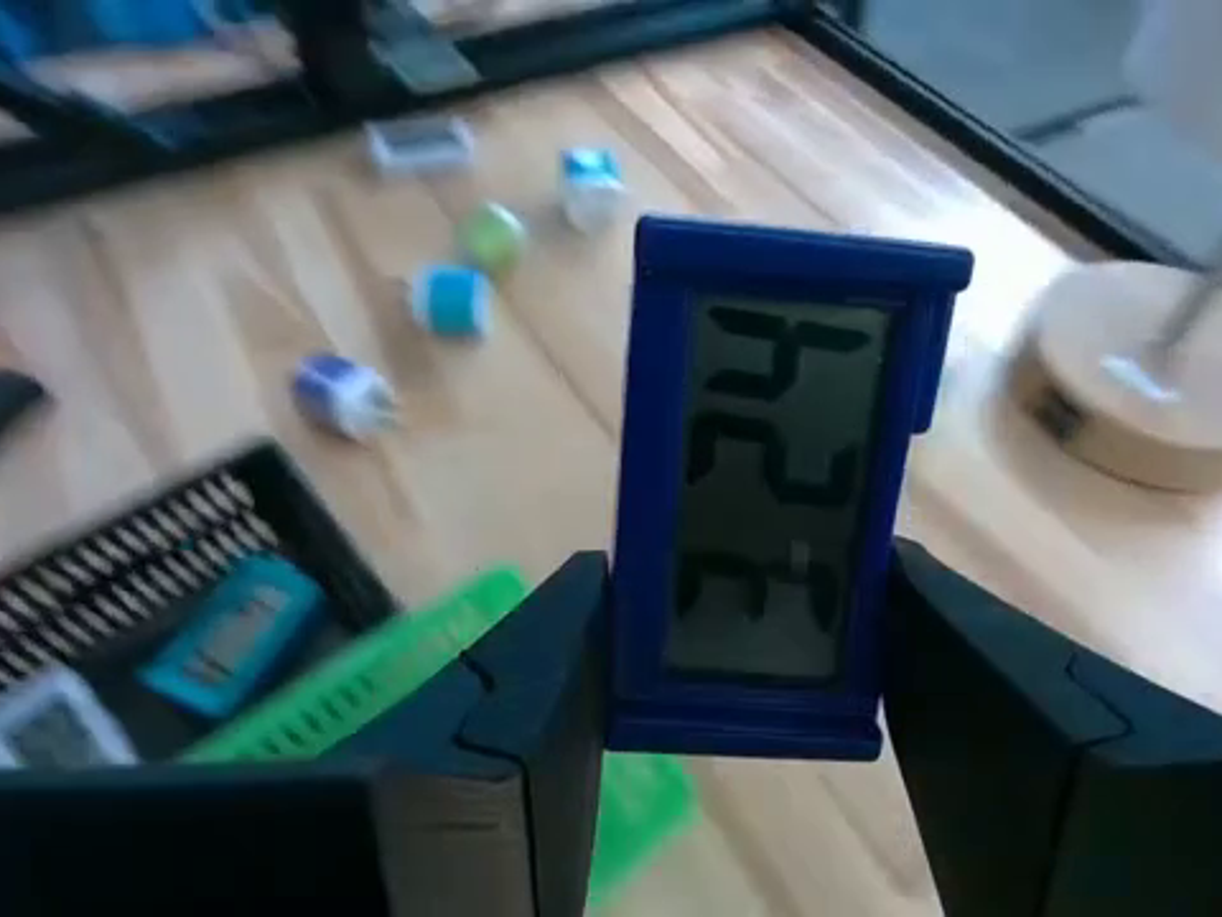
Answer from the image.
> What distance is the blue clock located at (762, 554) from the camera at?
It's 9.7 cm away.
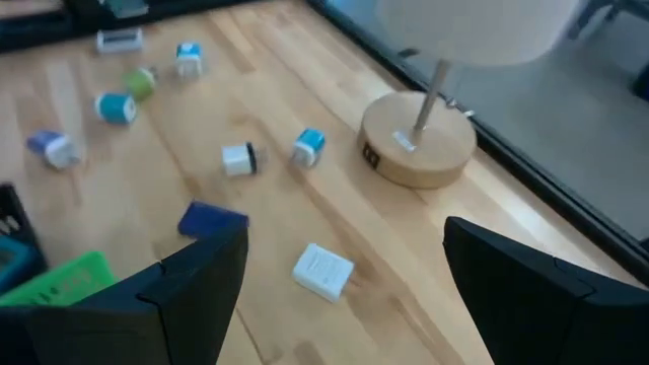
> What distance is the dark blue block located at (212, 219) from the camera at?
It's 32.6 cm away.
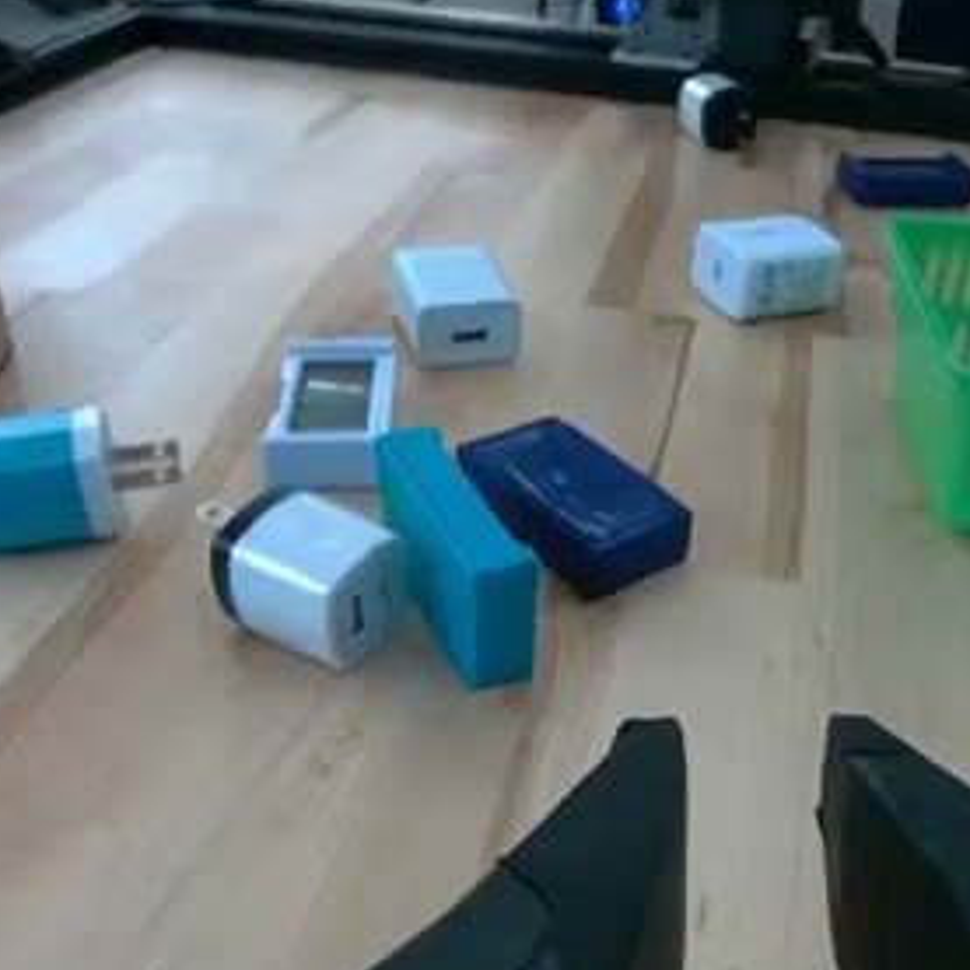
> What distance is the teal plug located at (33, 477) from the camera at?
It's 27.4 cm away.
